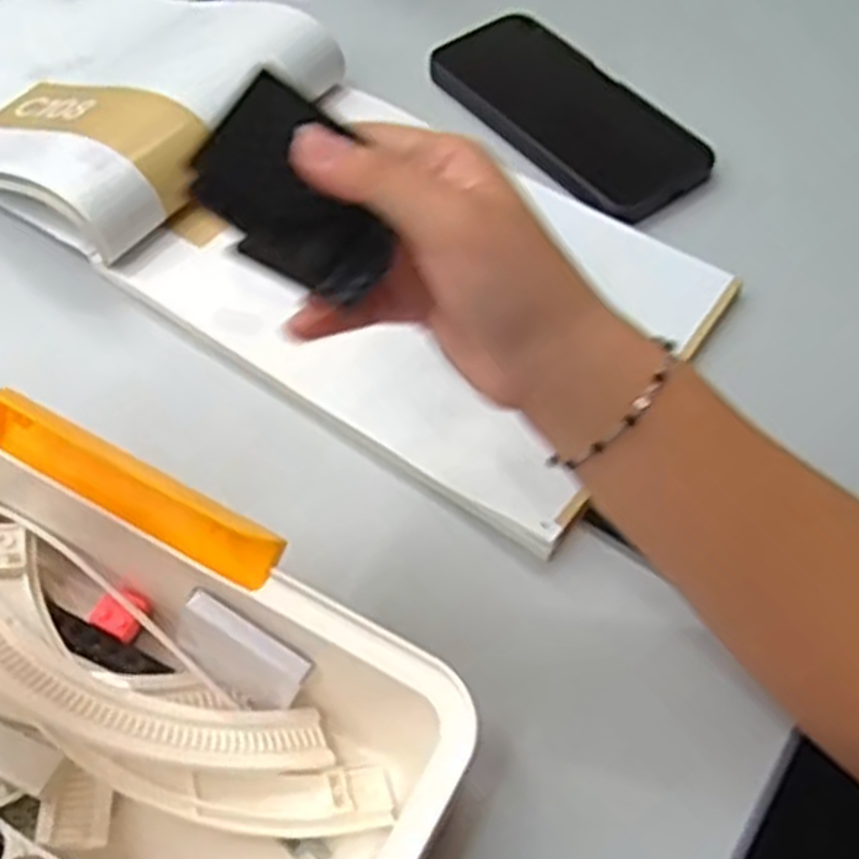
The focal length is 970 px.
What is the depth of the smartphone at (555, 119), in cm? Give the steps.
Edge pixels: (457, 37), (681, 198)
Real span across the line of sight ≈ 16.1 cm
Span in pixels = √((681 - 457)² + (198 - 37)²) = 276 px
Distance from the camera = focal length · real span / span in pixels = 970 · 16.1 / 276 = 56.6 cm
